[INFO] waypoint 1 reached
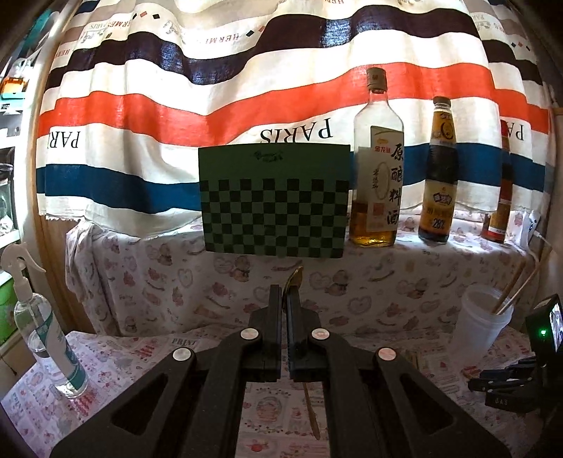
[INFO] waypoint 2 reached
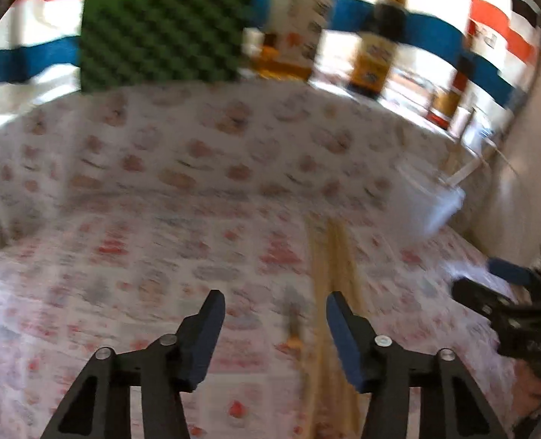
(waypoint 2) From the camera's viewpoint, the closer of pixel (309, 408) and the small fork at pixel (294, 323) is pixel (309, 408).
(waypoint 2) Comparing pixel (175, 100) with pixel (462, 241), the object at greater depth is pixel (462, 241).
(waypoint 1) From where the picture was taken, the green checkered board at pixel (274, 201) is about 23.8 centimetres away.
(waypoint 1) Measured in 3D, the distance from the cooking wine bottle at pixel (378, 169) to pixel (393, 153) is 3.3 centimetres.
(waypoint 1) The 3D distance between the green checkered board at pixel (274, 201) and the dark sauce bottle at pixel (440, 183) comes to 25.9 centimetres.
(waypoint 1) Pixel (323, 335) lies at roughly 7.8 centimetres from the camera.
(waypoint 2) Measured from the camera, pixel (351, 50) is 25.5 centimetres away.
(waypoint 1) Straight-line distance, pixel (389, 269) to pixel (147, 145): 39.7 centimetres.
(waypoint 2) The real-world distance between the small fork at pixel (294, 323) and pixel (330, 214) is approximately 16.8 centimetres.
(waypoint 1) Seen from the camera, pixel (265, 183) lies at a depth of 23.2 centimetres.
